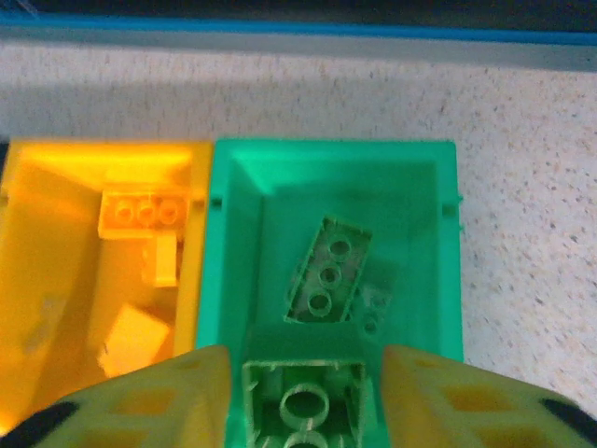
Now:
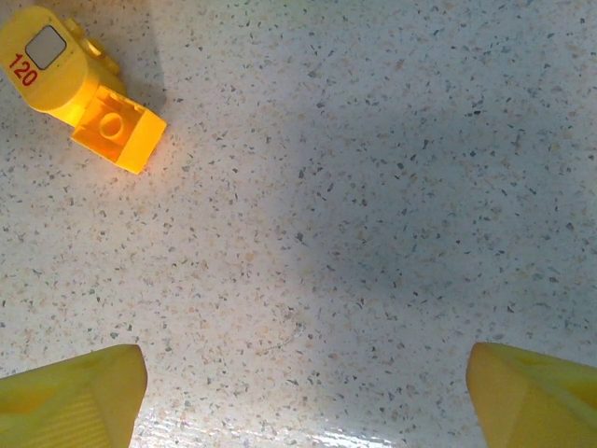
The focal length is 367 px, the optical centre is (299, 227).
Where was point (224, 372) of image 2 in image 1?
out of view
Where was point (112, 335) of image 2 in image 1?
out of view
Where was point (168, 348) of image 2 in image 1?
out of view
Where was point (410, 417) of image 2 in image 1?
out of view
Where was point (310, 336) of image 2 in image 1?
out of view
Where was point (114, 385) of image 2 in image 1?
on the gripper
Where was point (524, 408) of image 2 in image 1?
on the gripper
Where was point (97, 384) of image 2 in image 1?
on the gripper
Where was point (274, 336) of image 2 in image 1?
out of view
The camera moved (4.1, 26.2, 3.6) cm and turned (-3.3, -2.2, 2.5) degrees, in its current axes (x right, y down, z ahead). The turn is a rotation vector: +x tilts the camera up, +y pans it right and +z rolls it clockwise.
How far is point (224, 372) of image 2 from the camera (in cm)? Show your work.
Same point in image 1: out of view, so can't triangulate
Depth ~ 17.7 cm
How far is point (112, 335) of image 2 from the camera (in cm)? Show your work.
Same point in image 1: out of view, so can't triangulate
Depth ~ 19.0 cm
